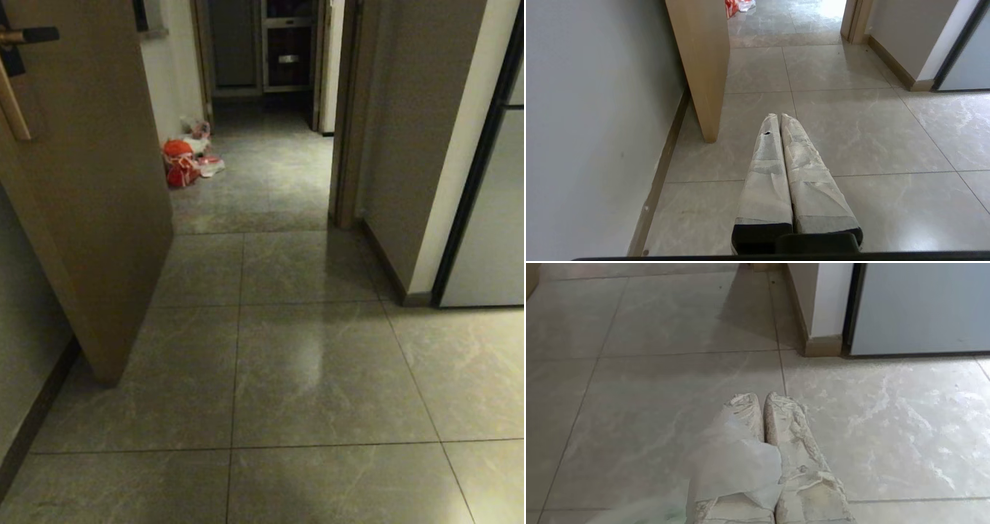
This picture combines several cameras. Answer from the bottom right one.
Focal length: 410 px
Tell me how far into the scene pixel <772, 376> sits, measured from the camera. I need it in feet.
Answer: 4.2
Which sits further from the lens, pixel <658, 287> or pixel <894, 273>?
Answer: pixel <658, 287>
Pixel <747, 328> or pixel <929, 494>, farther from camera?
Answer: pixel <747, 328>
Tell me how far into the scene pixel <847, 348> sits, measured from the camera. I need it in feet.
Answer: 4.4
